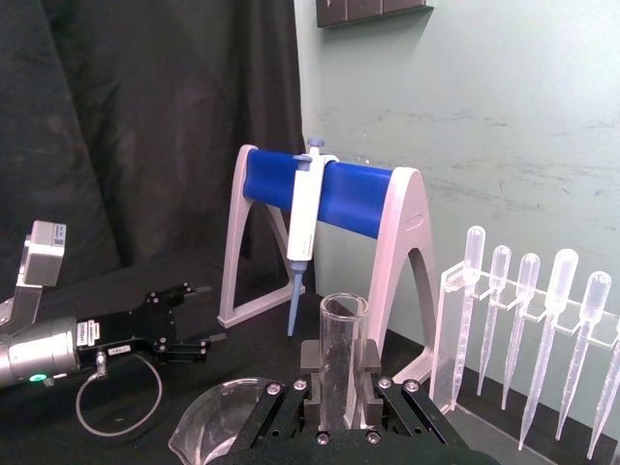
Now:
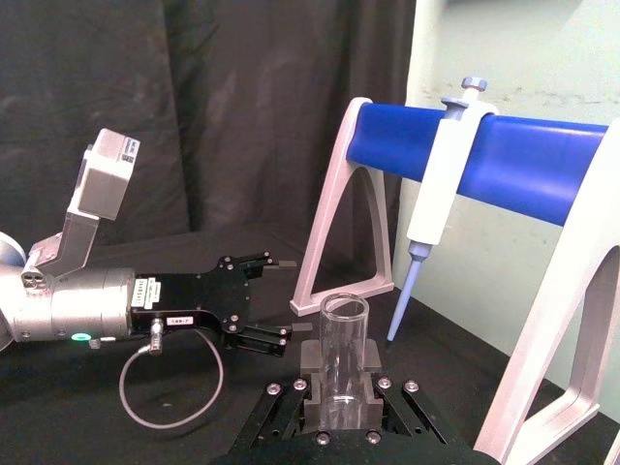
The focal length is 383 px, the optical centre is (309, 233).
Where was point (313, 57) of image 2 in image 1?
[213, 98]
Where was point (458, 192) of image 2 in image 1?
[319, 220]
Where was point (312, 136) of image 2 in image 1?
[223, 166]
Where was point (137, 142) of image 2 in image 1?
[64, 226]
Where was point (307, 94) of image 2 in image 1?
[213, 130]
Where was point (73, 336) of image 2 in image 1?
[30, 378]
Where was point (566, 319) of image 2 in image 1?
[387, 302]
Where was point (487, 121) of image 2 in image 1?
[330, 167]
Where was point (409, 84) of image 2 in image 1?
[303, 111]
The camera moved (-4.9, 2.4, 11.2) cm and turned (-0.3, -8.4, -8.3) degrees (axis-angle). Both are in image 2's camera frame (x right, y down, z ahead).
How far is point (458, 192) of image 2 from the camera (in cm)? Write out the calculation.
Match in image 1: (319, 220)
Lens distortion: small
Without the rotation = (319, 220) rotated by (0.3, 8.4, 8.3) degrees = (378, 223)
Parallax in x = 378 − 458 = -80 px
Pixels from centre = 378 − 309 = 69 px
Depth = (focal length × move right − pixels from centre × move ahead) / parallax = (383 × (-4.9) − 69 × 11.2) / (-80) = (-1876.7 − 772.8) / (-80) = -2649.5 / (-80) = 33.1 cm
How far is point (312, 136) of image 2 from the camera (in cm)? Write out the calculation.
Match in image 1: (223, 166)
Lens distortion: small
Without the rotation = (223, 166) rotated by (0.3, 8.4, 8.3) degrees = (291, 158)
Parallax in y = 158 − 136 = 22 px
Pixels from centre = 158 − 233 = -75 px
Depth = (focal length × move down − pixels from centre × move ahead) / parallax = (383 × 2.4 − (-75) × 11.2) / 22 = (919.2 − (-840)) / 22 = 1759.2 / 22 = 80.0 cm
